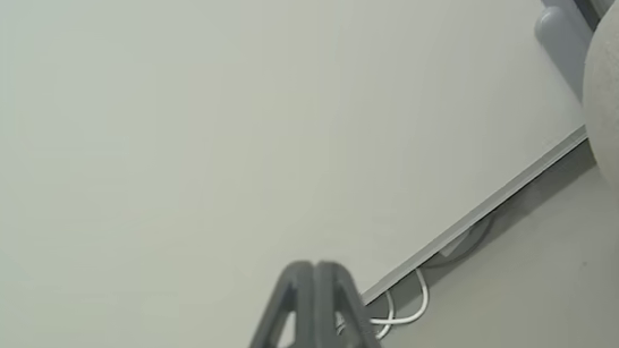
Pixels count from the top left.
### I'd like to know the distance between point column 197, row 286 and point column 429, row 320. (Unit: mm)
339mm

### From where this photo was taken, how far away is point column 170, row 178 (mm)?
711mm

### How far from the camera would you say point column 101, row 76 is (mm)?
653mm

